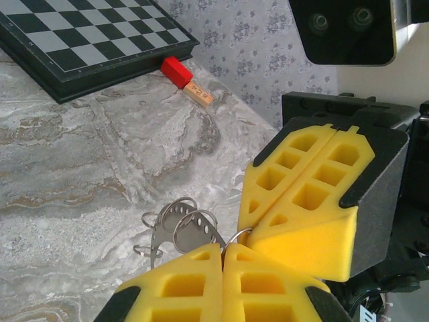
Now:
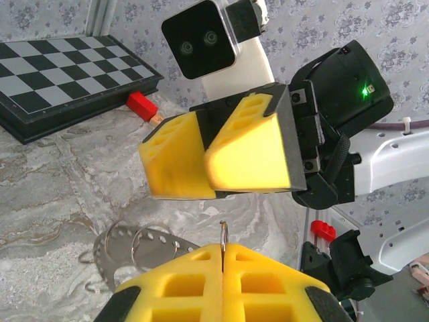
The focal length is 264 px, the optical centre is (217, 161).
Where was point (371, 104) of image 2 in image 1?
moved
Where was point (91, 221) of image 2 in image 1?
[124, 187]
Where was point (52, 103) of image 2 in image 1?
[88, 62]
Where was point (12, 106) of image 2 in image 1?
[48, 63]
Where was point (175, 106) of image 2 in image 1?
[209, 75]
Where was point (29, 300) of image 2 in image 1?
[65, 259]
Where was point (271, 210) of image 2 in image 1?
hidden
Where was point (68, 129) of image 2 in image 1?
[102, 92]
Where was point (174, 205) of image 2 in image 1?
[206, 177]
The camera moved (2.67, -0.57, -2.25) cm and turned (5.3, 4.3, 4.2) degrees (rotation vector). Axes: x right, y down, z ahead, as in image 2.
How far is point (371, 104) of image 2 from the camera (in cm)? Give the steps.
Same point in image 1: it moved, so can't triangulate
Depth ≈ 21.8 cm
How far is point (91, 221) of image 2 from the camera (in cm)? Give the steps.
Same point in image 1: (124, 187)
Lens distortion: small
Corrected for the turn = (124, 187) rotated by (-5.3, -4.3, -4.2) degrees = (103, 221)
Disparity in x = 103 − 91 = 12 px
Pixels from centre = 103 − 217 = -114 px
Depth = (focal length × move right − pixels from centre × move ahead) / disparity = (264 × 2.67 − (-114) × (-2.25)) / 12 = (704.88 − 256.5) / 12 = 448.38 / 12 = 37.4 cm
